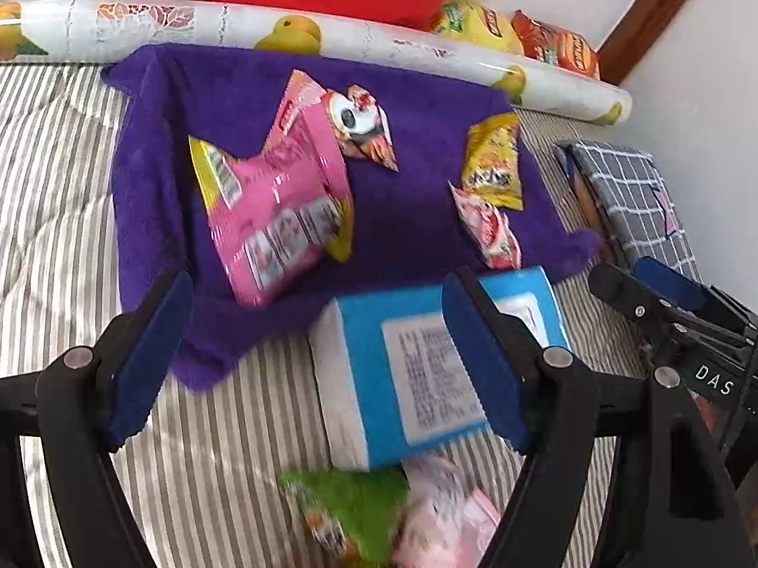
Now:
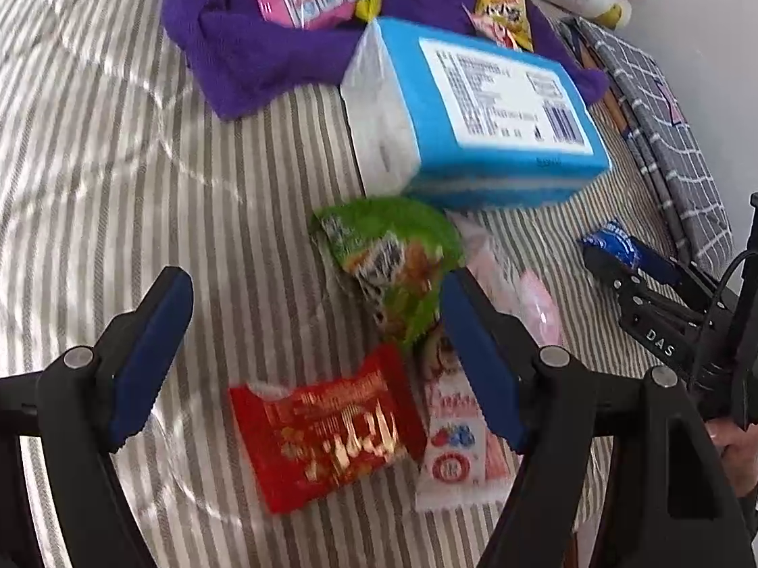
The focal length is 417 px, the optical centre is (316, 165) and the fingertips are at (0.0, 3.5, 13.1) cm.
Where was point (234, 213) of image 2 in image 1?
[212, 473]
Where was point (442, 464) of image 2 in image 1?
out of view
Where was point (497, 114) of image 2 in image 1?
[455, 394]
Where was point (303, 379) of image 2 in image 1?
out of view
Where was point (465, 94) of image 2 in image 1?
[422, 382]
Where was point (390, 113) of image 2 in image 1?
[347, 413]
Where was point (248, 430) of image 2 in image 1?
out of view
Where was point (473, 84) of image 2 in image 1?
[434, 365]
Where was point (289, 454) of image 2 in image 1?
out of view
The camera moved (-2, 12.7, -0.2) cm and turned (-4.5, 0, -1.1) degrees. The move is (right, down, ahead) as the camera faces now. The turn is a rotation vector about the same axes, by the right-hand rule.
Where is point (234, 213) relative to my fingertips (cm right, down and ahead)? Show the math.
Same point in image 1: (212, 473)
Lens distortion: too large to triangulate
Depth by eye ≈ 18.4 cm
Right of the camera = (x - centre x) * depth / focal length = (234 - 316) * 18.4 / 417 = -3.6 cm
Down from the camera = (y - centre y) * depth / focal length = (213 - 165) * 18.4 / 417 = 2.1 cm
Offset = (right, down, depth) - fingertips = (-3.6, 2.1, 18.4) - (0.0, 3.5, 13.1) = (-3.6, -1.4, 5.3) cm
Would closing now pinch that exact spot? no
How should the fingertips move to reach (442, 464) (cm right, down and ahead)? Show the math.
Same point in image 1: out of view, so can't triangulate
Depth by eye ≈ 12.3 cm
Right of the camera ≈ 4.8 cm
Down from the camera ≈ 11.4 cm
Offset = (right, down, depth) - fingertips = (4.8, 11.4, 12.3) - (0.0, 3.5, 13.1) = (4.8, 7.9, -0.8) cm
Would closing now pinch that exact spot? no
